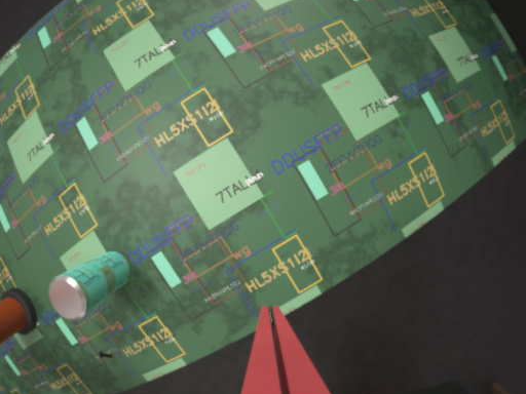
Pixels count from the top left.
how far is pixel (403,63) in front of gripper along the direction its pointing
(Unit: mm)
Measured along the approach axis, the fingertips are short of pixel (403,63) by 214 millimeters.
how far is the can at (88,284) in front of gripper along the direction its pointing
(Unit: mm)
Measured along the approach axis, the fingertips are short of the can at (88,284) by 103 millimeters.
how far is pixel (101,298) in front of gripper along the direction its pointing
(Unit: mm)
Measured along the approach axis, the fingertips are short of pixel (101,298) by 124 millimeters.
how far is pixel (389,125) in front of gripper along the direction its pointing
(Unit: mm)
Measured along the approach axis, the fingertips are short of pixel (389,125) by 217 millimeters.
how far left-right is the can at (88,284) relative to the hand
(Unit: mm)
I need to move sideways to line up with the can at (88,284), and the move is 189 millimeters to the left.
